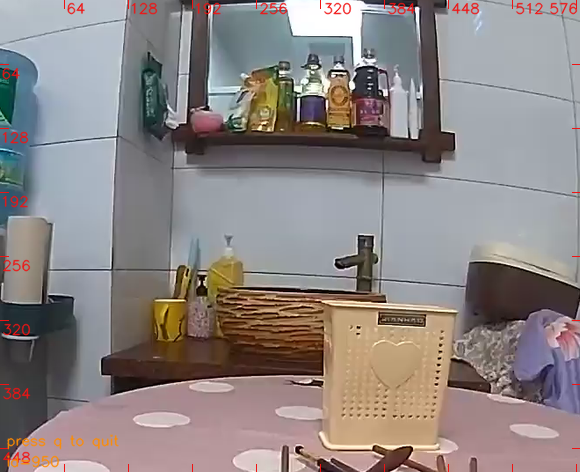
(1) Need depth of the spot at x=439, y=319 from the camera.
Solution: Approximately 55.5 centimetres
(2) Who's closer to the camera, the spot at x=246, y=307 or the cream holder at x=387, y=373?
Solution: The cream holder at x=387, y=373
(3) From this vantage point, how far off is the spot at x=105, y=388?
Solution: Approximately 111.4 centimetres
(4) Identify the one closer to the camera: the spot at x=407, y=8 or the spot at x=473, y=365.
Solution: The spot at x=473, y=365
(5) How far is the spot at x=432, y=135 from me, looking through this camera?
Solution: Approximately 143.7 centimetres
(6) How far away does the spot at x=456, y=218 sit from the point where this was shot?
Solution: Approximately 147.7 centimetres
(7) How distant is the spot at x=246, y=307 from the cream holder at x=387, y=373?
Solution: Approximately 58.0 centimetres
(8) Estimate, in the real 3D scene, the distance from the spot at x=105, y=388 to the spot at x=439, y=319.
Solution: Approximately 83.5 centimetres
